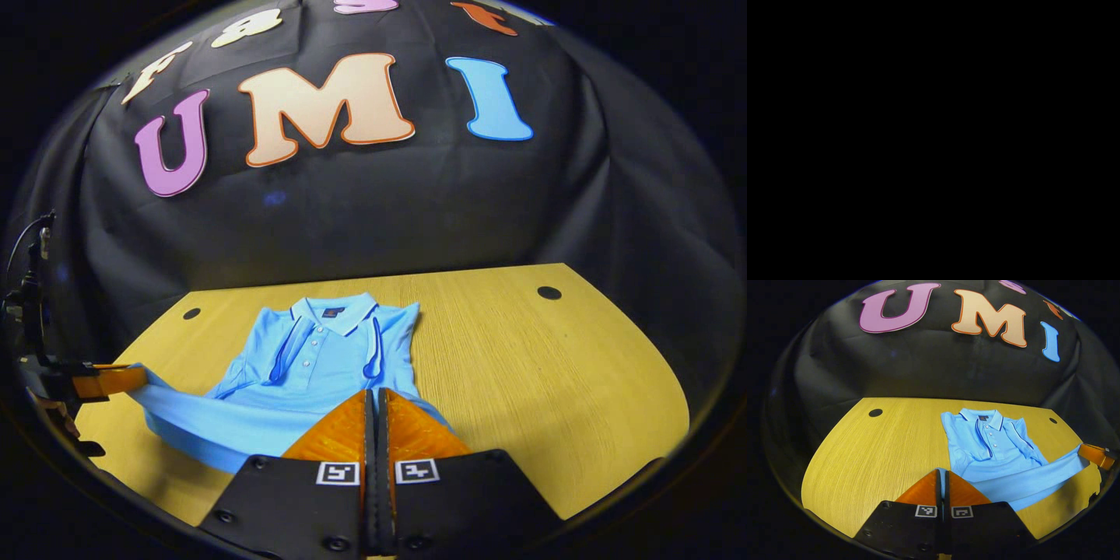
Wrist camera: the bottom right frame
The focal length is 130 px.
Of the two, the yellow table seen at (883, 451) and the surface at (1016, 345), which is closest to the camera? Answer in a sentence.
Of the yellow table seen at (883, 451) and the surface at (1016, 345), the camera is closer to the yellow table seen at (883, 451).

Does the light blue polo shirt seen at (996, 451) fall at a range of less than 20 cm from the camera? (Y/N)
N

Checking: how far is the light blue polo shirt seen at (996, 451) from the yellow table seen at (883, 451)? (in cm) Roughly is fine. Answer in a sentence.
The straight-line distance between the light blue polo shirt seen at (996, 451) and the yellow table seen at (883, 451) is 28 cm.

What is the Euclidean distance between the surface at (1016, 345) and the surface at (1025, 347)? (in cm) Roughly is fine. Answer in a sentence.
The estimated distance from the surface at (1025, 347) to the surface at (1016, 345) is 5 cm.

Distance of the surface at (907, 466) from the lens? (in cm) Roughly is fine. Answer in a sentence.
In camera coordinates, the surface at (907, 466) has a depth of 24 cm.

